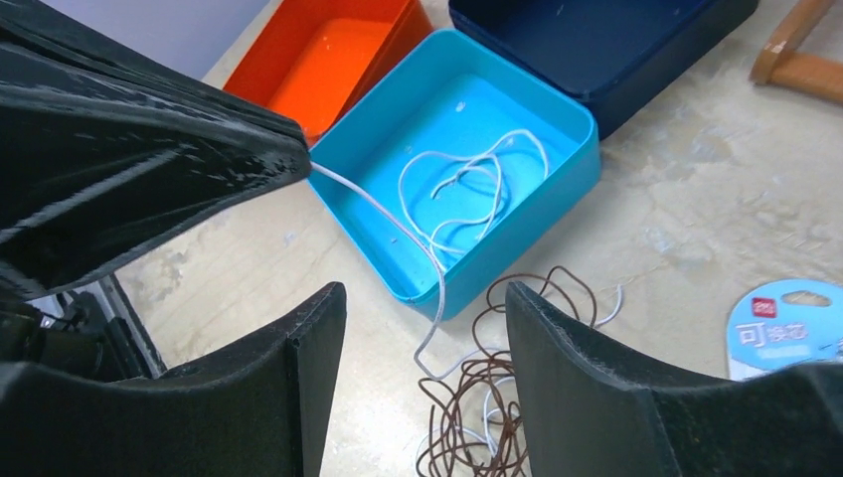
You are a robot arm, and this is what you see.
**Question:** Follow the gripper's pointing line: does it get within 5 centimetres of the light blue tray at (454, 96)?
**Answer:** no

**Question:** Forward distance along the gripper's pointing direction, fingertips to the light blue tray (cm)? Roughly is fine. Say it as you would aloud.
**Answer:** twenty-nine centimetres

